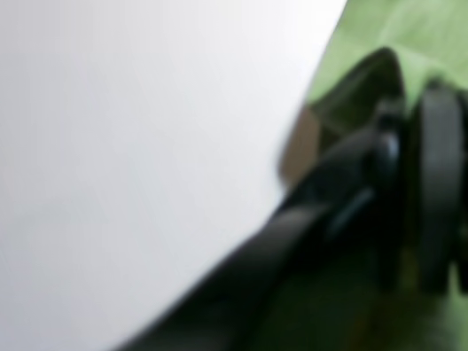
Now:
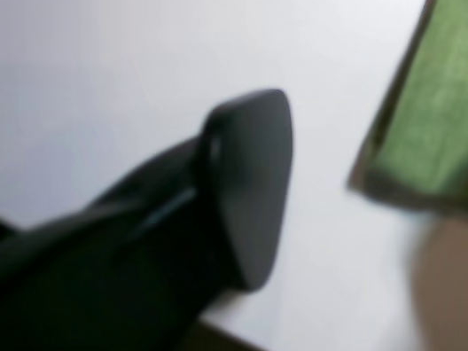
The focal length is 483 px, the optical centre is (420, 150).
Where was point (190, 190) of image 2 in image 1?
on the gripper
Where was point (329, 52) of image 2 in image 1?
out of view
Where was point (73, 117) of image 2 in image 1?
out of view
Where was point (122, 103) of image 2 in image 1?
out of view
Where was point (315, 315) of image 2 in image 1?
out of view
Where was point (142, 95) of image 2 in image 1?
out of view
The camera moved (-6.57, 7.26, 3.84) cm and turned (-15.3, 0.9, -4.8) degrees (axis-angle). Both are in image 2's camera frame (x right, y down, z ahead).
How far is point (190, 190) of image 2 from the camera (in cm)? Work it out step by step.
In image 1: it moves with the camera, so can't triangulate
Estimated depth ≈ 7.5 cm
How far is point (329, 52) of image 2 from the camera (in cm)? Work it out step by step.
In image 1: out of view, so can't triangulate
Estimated depth ≈ 11.8 cm
